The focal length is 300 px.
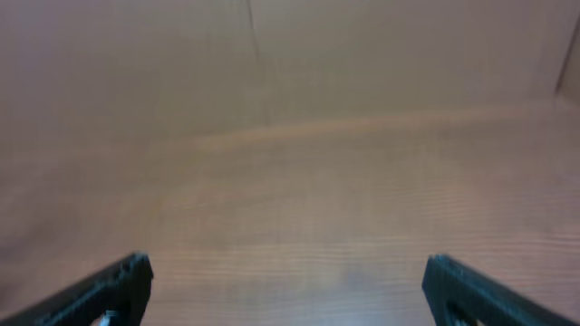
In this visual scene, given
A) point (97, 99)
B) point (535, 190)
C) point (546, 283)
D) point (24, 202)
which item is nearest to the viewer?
point (546, 283)

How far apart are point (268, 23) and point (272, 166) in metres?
0.30

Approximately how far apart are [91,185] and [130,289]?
681mm

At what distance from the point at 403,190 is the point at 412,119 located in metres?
0.25

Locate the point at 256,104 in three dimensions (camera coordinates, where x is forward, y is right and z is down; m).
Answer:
(0.715, -0.074, -0.139)

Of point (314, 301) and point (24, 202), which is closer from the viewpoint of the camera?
point (314, 301)

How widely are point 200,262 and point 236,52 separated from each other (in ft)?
1.46

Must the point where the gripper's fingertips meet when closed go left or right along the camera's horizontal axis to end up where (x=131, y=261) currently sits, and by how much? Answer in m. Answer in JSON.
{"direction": "left", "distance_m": 0.045}

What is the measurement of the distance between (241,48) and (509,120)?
1.940 feet

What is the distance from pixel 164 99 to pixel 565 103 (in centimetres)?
90.9

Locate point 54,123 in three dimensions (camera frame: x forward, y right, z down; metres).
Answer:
(0.771, -0.617, -0.101)

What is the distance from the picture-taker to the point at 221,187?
569mm

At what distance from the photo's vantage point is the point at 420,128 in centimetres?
63.9

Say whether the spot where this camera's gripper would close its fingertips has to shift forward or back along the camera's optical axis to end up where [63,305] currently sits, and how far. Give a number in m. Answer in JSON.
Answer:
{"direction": "back", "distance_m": 0.035}

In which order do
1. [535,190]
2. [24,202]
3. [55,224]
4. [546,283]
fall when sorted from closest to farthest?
[546,283]
[535,190]
[55,224]
[24,202]

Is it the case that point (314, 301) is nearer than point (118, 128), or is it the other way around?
point (314, 301)

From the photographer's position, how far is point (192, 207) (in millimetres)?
534

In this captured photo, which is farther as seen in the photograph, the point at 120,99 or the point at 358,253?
the point at 120,99

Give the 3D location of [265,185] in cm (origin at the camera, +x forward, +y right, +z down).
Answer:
(55.6, -4.2, 4.4)

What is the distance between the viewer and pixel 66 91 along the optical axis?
0.72 m

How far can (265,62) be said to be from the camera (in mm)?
656

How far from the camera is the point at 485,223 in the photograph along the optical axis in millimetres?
415

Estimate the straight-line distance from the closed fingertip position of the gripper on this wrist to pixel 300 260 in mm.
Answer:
332

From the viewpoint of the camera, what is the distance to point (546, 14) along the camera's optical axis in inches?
22.78

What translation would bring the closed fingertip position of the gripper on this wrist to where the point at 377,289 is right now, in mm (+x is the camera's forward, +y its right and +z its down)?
(265, 111, 122)

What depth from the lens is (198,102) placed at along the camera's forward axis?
0.72 metres

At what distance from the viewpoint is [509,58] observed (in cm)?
62.6
